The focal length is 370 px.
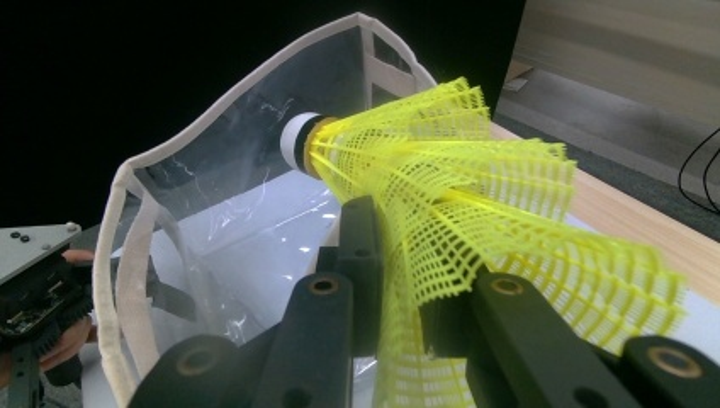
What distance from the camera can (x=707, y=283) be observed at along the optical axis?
1.199ft

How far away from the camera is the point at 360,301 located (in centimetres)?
7.8

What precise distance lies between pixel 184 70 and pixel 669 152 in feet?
5.75

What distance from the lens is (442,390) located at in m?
0.09

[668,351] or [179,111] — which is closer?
[668,351]

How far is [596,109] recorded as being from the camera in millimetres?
1705

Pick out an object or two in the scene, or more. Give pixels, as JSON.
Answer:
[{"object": "shuttlecock", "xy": [457, 196]}, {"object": "bag", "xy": [170, 196]}]

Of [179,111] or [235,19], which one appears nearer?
[235,19]

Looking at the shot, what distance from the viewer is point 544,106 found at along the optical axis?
5.817ft

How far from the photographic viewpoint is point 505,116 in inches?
69.37

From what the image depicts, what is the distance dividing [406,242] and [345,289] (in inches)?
1.00

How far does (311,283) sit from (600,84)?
5.556ft

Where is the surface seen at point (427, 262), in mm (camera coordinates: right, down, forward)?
(15, 13, 84)

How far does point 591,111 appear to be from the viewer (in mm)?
1697

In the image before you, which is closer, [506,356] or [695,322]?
[506,356]

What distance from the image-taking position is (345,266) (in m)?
0.08

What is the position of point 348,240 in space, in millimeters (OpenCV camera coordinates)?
(-2, 8, 85)

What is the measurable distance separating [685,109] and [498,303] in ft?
5.28
